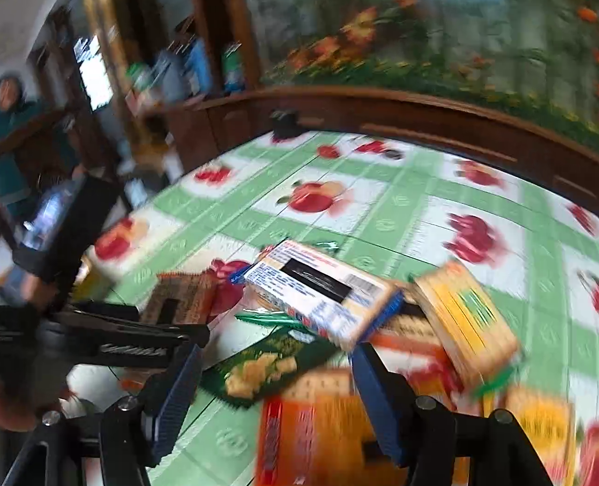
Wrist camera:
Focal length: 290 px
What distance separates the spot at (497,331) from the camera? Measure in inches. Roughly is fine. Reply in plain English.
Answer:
It's roughly 6in from the lens.
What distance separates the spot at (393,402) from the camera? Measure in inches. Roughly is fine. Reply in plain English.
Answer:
It's roughly 3in from the lens.
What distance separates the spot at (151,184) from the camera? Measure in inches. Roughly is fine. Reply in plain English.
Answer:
It's roughly 81in from the lens.
